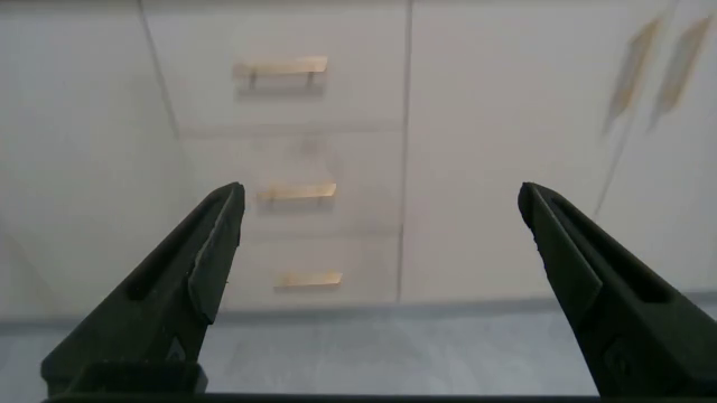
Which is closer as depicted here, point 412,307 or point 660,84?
point 660,84

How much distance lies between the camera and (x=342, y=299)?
0.880m

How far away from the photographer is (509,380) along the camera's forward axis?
847 mm

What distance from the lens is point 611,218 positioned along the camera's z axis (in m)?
0.799

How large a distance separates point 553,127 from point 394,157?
0.297 meters

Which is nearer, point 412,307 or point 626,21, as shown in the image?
point 626,21

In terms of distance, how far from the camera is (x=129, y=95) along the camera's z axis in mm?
611

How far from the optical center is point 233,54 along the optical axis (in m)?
0.578

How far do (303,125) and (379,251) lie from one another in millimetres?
322

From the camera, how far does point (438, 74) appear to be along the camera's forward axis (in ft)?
1.985

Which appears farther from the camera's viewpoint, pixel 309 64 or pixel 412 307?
pixel 412 307

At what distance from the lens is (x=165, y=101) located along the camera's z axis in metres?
0.617

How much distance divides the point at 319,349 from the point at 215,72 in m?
0.685

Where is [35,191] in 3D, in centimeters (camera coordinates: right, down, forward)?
(-63.2, -1.9, 71.2)

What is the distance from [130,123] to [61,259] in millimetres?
414

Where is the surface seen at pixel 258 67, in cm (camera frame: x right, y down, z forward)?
(-15.8, -21.5, 58.6)

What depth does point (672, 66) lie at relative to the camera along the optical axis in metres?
0.618

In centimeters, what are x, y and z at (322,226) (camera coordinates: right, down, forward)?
(-7.2, 5.3, 76.1)

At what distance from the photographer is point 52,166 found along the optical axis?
682mm

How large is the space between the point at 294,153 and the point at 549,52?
1.529 feet

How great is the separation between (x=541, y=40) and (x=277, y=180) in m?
0.515
